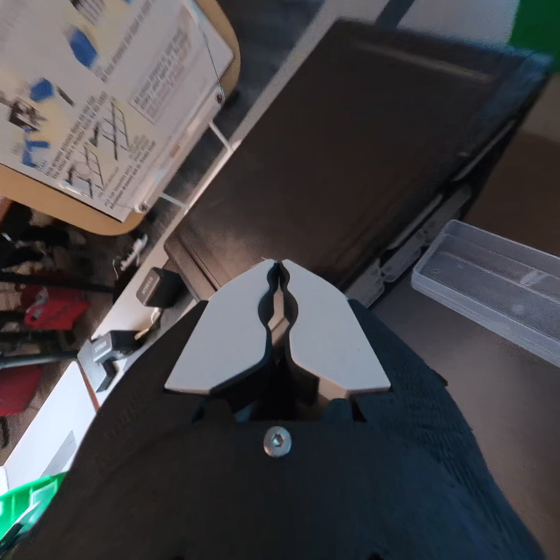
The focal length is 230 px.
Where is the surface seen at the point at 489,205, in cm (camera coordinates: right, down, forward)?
(27.0, -9.5, 30.2)

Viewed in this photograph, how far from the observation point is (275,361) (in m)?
0.184

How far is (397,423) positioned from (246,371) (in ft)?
0.132

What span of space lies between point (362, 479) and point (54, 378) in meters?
2.810

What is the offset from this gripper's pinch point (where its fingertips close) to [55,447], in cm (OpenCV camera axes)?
(-55.6, 42.5, 43.8)

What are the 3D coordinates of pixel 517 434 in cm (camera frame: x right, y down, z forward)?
(25.6, 16.6, 25.3)

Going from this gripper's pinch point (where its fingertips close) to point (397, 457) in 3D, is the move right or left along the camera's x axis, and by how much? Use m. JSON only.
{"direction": "right", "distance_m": 0.024}

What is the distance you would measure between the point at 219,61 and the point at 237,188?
9.67 inches

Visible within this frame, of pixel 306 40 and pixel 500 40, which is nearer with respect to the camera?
pixel 500 40

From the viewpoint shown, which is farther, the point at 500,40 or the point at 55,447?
the point at 55,447

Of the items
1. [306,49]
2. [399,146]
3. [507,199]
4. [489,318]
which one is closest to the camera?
[399,146]

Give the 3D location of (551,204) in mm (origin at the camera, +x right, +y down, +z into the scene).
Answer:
(320, -89, 276)

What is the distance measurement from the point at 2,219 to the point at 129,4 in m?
1.560

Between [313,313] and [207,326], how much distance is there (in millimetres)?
39

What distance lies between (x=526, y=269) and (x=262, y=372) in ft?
0.742

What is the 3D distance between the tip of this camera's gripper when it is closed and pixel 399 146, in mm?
108

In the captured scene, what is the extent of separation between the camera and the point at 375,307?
1.105 ft

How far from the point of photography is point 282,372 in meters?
0.331

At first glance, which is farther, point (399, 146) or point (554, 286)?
point (554, 286)

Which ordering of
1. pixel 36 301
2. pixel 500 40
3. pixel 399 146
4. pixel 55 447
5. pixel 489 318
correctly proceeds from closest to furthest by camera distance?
pixel 399 146 → pixel 489 318 → pixel 500 40 → pixel 55 447 → pixel 36 301

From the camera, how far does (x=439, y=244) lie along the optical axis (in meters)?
0.206

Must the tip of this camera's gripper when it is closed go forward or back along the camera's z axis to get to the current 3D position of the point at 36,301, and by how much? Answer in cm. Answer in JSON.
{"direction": "forward", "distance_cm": 170.1}

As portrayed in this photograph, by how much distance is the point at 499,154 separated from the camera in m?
0.186

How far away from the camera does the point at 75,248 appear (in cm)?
202.7

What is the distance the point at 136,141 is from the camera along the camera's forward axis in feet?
1.035

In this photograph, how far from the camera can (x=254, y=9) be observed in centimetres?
172.4

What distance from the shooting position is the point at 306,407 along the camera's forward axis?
13.11 inches
